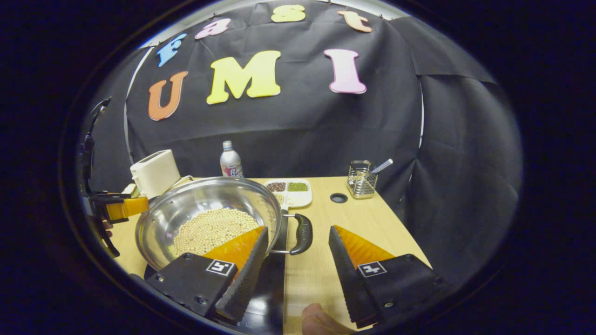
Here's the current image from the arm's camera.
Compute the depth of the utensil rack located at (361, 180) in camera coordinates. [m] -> Somewhere near 0.398 meters.
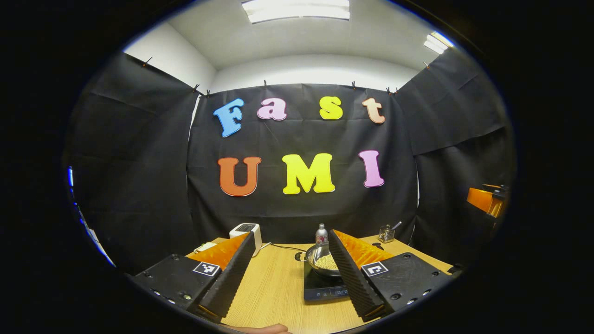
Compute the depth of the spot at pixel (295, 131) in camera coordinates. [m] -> Somewhere near 1.027 meters.
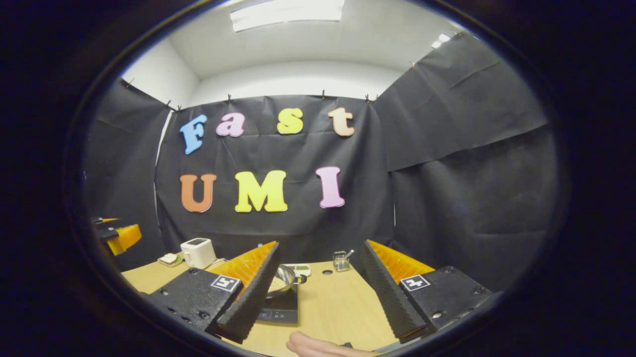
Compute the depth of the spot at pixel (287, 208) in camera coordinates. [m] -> Somewhere near 0.999 meters.
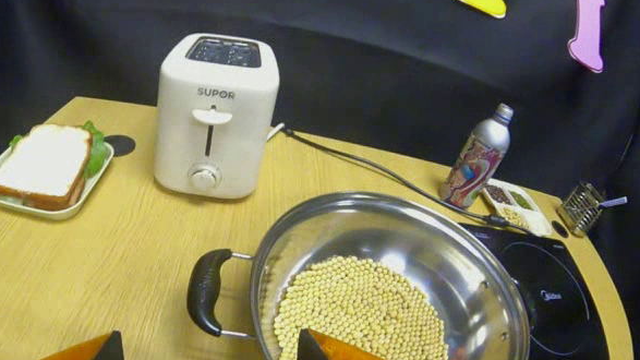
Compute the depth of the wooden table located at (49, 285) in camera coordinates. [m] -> Somewhere near 0.208 meters.
